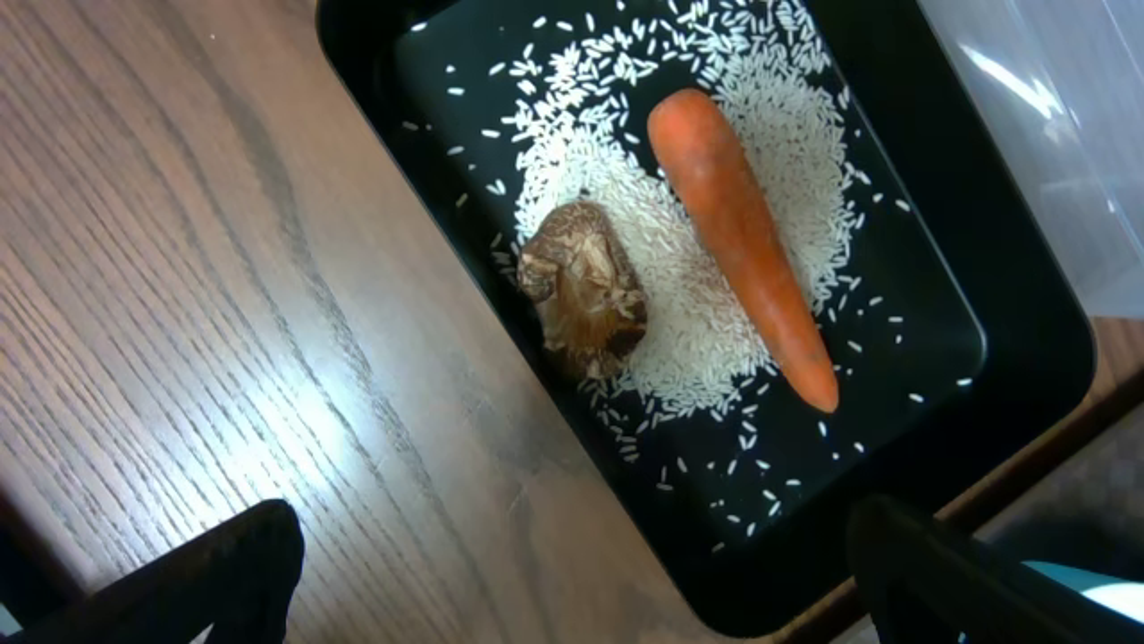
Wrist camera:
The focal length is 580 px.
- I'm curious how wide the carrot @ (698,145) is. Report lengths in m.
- 0.024 meters
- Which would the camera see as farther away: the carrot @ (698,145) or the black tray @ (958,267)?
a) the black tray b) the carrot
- a
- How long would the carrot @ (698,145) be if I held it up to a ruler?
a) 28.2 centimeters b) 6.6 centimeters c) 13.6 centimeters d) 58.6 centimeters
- c
